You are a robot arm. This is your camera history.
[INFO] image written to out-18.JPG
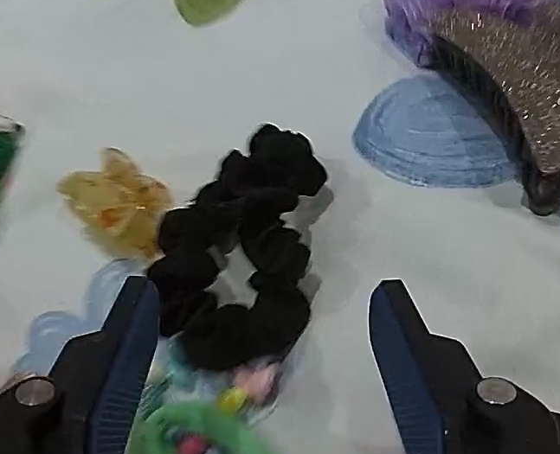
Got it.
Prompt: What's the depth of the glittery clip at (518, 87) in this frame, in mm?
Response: 170

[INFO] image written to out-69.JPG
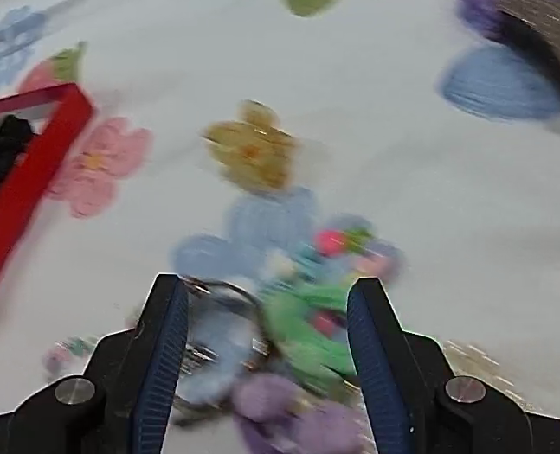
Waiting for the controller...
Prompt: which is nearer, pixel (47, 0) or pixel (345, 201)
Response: pixel (345, 201)

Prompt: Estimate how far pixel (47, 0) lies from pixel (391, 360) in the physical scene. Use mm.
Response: 526

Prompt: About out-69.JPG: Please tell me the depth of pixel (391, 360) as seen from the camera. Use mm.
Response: 91

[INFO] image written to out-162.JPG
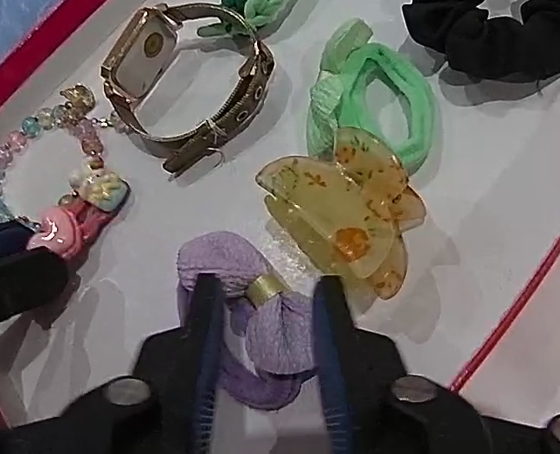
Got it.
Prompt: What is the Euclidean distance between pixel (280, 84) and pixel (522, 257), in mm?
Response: 99

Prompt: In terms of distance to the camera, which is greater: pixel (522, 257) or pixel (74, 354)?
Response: pixel (74, 354)

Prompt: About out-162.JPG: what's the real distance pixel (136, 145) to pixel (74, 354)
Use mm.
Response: 79

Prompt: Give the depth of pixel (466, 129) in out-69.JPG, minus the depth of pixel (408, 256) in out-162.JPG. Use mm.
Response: 92

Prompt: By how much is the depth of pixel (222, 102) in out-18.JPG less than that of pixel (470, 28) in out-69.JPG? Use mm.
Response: 37

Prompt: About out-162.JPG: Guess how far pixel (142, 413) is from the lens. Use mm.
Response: 79

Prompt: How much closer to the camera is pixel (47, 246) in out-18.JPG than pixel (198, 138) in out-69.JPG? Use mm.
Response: 78

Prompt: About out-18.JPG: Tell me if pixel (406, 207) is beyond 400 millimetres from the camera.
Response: No

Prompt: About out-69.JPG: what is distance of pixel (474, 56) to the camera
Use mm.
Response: 259

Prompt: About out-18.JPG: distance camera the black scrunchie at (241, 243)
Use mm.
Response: 178

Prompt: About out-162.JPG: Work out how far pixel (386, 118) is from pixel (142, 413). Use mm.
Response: 116

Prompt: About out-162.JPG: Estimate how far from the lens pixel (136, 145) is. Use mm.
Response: 190

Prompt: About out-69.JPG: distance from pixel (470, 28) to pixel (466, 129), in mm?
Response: 81

